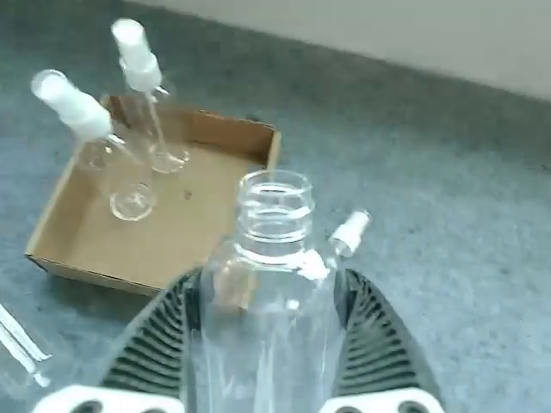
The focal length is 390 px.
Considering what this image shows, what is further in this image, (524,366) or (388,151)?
(388,151)

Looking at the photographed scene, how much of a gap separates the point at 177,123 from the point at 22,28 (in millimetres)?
242

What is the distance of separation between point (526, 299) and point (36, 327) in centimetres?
39.0

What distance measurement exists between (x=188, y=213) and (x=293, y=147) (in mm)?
120

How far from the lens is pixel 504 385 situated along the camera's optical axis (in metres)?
0.30

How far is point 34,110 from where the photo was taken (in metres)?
0.37

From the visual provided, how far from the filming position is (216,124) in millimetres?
346

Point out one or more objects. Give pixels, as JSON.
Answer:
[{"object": "open-necked bottle", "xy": [274, 206]}]

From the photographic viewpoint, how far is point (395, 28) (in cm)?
42.4

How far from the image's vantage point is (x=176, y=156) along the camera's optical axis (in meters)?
0.34

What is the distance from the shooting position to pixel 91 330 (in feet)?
0.94

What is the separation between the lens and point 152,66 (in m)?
0.26

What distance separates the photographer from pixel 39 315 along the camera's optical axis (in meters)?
0.29

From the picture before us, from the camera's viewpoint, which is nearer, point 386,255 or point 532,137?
point 386,255

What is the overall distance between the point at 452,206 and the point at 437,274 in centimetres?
7.2

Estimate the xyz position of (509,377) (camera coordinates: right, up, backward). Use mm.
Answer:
(172, -132, -300)

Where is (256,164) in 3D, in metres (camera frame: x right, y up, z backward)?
(-0.028, 0.040, -0.366)

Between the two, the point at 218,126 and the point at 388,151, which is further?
the point at 388,151
